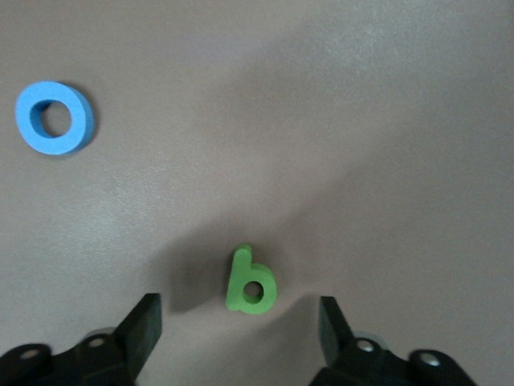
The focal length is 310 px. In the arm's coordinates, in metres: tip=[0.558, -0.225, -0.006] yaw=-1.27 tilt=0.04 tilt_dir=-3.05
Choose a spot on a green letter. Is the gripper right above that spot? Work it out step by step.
Green letter: at (245, 273)
Spot straight below the gripper: (240, 312)
Error right in the image ≈ 0.004 m
Error up in the image ≈ 0.026 m
Image right, in the arm's axes = (cos(yaw), sin(yaw)) = (cos(-1.27), sin(-1.27)) = (0.296, -0.955)
Image up, in the arm's axes = (-sin(yaw), cos(yaw)) = (0.955, 0.296)
Move = error right * image right + error up * image up = 0.004 * (0.296, -0.955) + 0.026 * (0.955, 0.296) = (0.026, 0.004) m
Goal = tip + move = (0.558, -0.225) + (0.026, 0.004) = (0.584, -0.221) m
Length of the move = sqrt(0.026^2 + 0.004^2) = 0.026 m
Lined up (within 0.02 m)? 0.026 >= 0.02, so no
